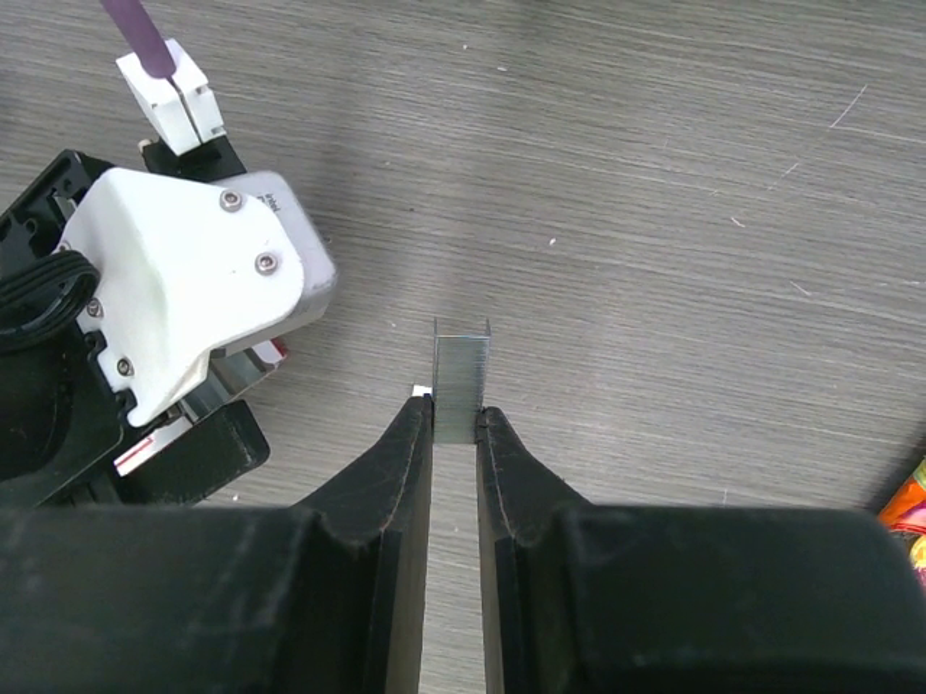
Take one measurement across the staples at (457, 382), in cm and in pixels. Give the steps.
Actual span ≈ 1.3 cm
Endpoints: (432, 381), (484, 384)
Span in pixels = √((484 − 432)² + (384 − 381)²) = 52 px
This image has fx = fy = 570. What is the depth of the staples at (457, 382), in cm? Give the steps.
Distance from the camera = focal length × actual span / span in pixels = 570 × 1.3 / 52 = 14.2 cm
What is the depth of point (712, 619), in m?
0.031
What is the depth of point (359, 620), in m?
0.057
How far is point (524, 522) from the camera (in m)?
0.073
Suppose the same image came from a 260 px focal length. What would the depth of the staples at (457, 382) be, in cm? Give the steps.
Distance from the camera = focal length × actual span / span in pixels = 260 × 1.3 / 52 = 6.5 cm
